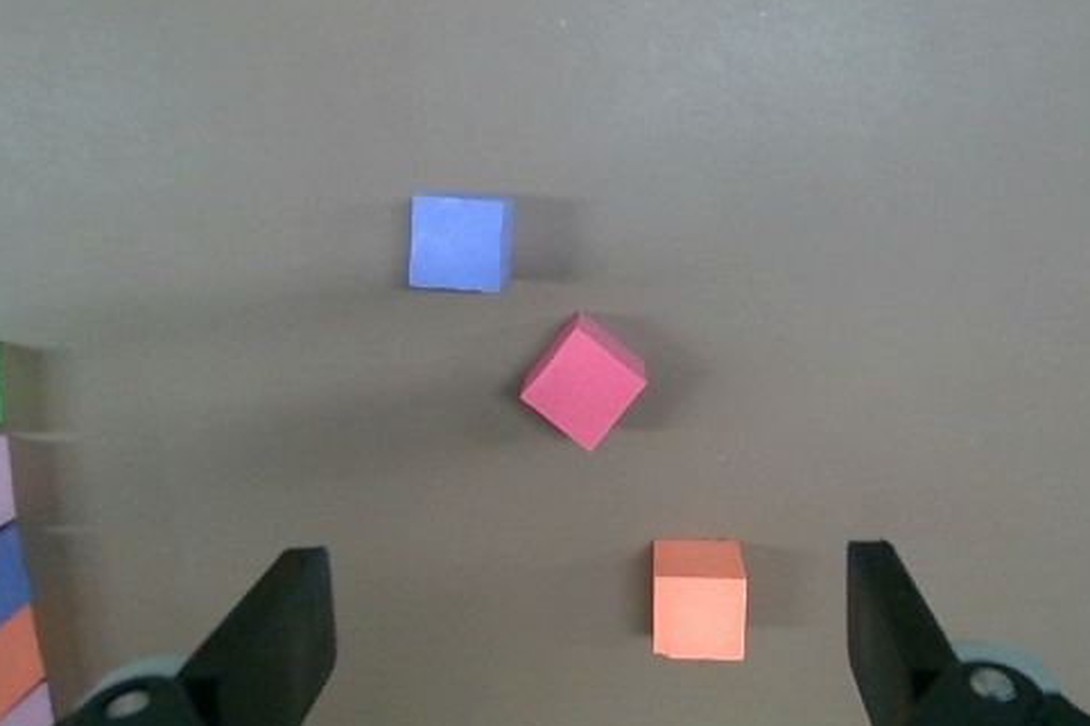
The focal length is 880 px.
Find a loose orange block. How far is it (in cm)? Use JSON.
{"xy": [702, 600], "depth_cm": 58.5}
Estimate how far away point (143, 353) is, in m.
0.615
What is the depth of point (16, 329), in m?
0.611
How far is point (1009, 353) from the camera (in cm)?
62.8
